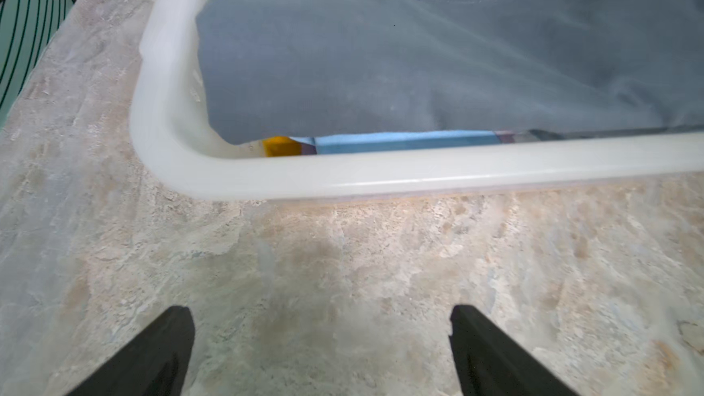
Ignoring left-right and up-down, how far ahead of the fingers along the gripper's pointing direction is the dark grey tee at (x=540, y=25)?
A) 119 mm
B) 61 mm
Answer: A)
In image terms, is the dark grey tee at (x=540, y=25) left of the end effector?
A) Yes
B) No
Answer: B)
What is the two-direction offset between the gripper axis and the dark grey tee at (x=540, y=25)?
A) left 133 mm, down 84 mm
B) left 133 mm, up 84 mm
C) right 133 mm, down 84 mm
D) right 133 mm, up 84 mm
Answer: D)
